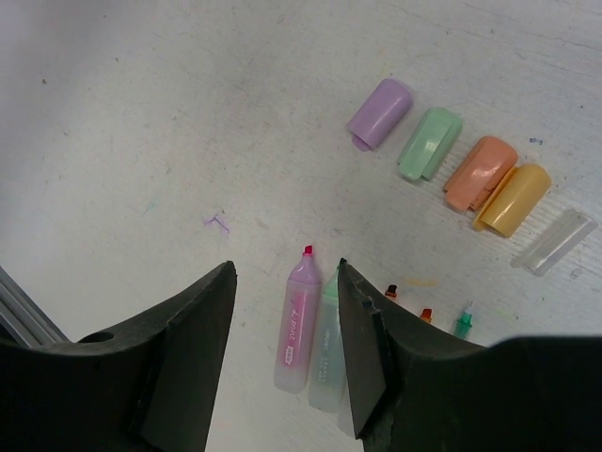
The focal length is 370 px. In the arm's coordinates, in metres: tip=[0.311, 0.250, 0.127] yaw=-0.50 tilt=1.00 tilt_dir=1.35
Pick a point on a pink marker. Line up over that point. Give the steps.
Pink marker: pixel (304, 286)
Going straight down, the gripper lands at: (357, 265)
Offset right in the picture ~ -0.033 m
Offset up in the picture ~ -0.016 m
Picture right, in the arm's axes = (cos(yaw), sin(yaw)) = (cos(-0.50), sin(-0.50)) = (0.878, -0.479)
Picture up, in the arm's axes = (-sin(yaw), cos(yaw)) = (0.479, 0.878)
Move = offset right * picture right + offset up * picture up = -0.033 * (0.878, -0.479) + (-0.016) * (0.479, 0.878) = (-0.037, 0.002) m
Target = tip + move = (0.311, 0.250) + (-0.037, 0.002) = (0.274, 0.252) m
Distance to move = sqrt((-0.037)**2 + 0.002**2) = 0.037 m
Lined up before the move (within 0.02 m)? 0.037 >= 0.02, so no
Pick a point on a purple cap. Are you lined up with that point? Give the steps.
Purple cap: pixel (389, 103)
Going straight down, the gripper lands at: (357, 265)
Offset right in the picture ~ 0.028 m
Offset up in the picture ~ 0.099 m
Picture right, in the arm's axes = (cos(yaw), sin(yaw)) = (cos(-0.50), sin(-0.50)) = (0.878, -0.479)
Picture up, in the arm's axes = (-sin(yaw), cos(yaw)) = (0.479, 0.878)
Move = offset right * picture right + offset up * picture up = 0.028 * (0.878, -0.479) + 0.099 * (0.479, 0.878) = (0.072, 0.074) m
Target = tip + move = (0.311, 0.250) + (0.072, 0.074) = (0.383, 0.324) m
Distance to move = sqrt(0.072**2 + 0.074**2) = 0.103 m
Lined up (within 0.02 m)? 0.103 >= 0.02, so no
